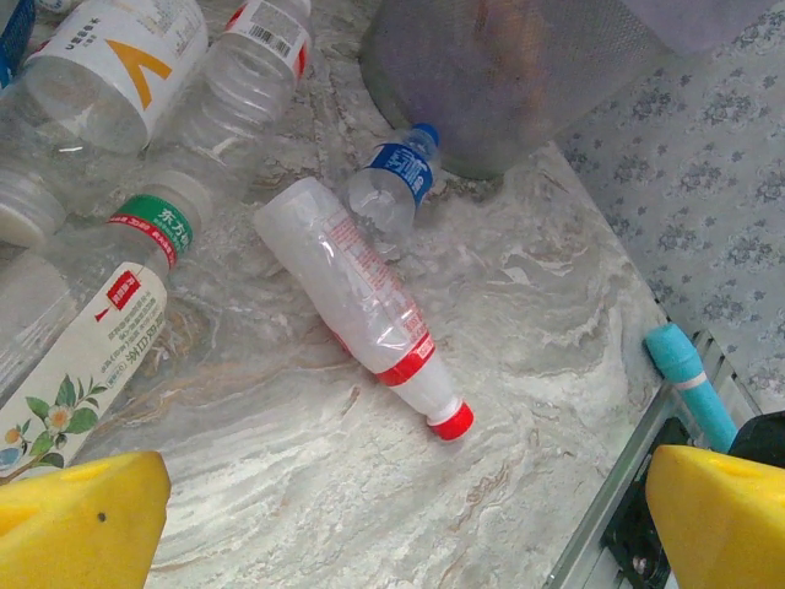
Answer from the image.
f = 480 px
Leaving out the nearer of the tea-label bottle located at (86, 331) and the small blue-capped bottle located at (393, 184) to the camera, is the tea-label bottle located at (86, 331) the one left?
1: yes 2: no
2
For someone being photographed and looking back at this camera, is the bin located at (515, 74) on their right or left?
1: left 2: right
1
Which would survive longer if the image were gradually cropped from the right: the small blue-capped bottle located at (393, 184) or the tea-label bottle located at (86, 331)?
1: the tea-label bottle 2: the small blue-capped bottle
1
Which direction, right or left, would you tug the tea-label bottle located at (86, 331) to get it nearer the middle of the image?
1: left 2: right
2
If the camera turned away from the bin located at (515, 74) by mistake, from which edge of the view would the bin located at (515, 74) leave, left or right?
1: left 2: right
2
